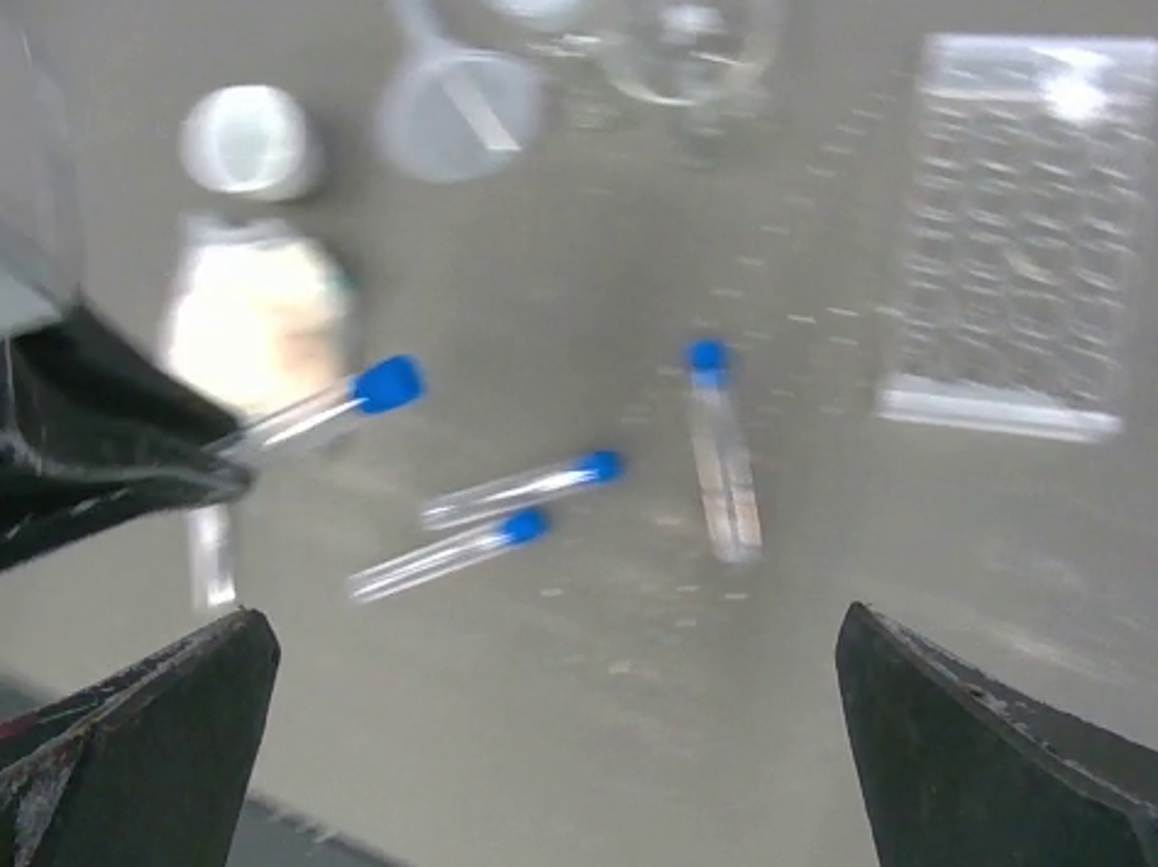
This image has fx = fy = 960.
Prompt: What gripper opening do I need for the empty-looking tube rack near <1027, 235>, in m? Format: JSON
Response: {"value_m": 0.085}

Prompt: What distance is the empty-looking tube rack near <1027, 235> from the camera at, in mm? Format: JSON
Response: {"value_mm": 357}

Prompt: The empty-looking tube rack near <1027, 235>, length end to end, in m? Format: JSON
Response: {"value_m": 0.150}

